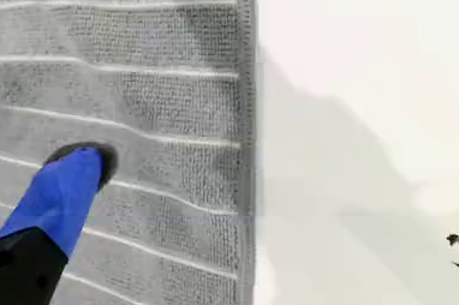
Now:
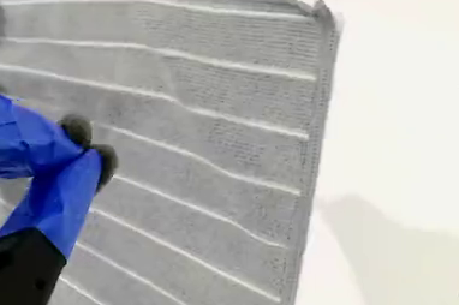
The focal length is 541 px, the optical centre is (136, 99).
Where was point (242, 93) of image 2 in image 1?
[153, 36]
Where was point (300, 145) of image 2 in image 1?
[232, 88]
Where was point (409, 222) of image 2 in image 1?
[372, 158]
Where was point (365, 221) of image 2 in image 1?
[321, 166]
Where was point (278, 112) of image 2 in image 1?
[198, 52]
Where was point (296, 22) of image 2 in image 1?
out of view
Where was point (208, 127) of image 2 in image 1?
[122, 86]
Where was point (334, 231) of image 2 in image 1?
[287, 184]
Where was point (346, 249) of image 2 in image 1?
[304, 203]
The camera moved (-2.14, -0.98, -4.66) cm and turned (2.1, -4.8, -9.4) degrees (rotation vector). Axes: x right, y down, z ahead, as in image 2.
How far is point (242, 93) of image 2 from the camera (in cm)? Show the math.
Same point in image 1: (153, 36)
Lens distortion: small
Without the rotation = (153, 36) rotated by (-2.1, 4.8, 9.4) degrees = (207, 63)
Disparity in x = 207 - 242 = -35 px
Pixels from centre = 207 - 136 = 71 px
Depth = (focal length * move right - pixels from centre * move ahead) / disparity = (541 * (-2.14) - 71 * (-4.66)) / (-35) = (-1157.74 - (-330.86)) / (-35) = -826.88 / (-35) = 23.6 cm
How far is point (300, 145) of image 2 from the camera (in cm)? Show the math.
Same point in image 1: (232, 88)
Lens distortion: small
Without the rotation = (232, 88) rotated by (-2.1, 4.8, 9.4) degrees = (278, 128)
Disparity in x = 278 - 300 = -22 px
Pixels from centre = 278 - 136 = 142 px
Depth = (focal length * move right - pixels from centre * move ahead) / disparity = (541 * (-2.14) - 142 * (-4.66)) / (-22) = (-1157.74 - (-661.72)) / (-22) = -496.02 / (-22) = 22.5 cm
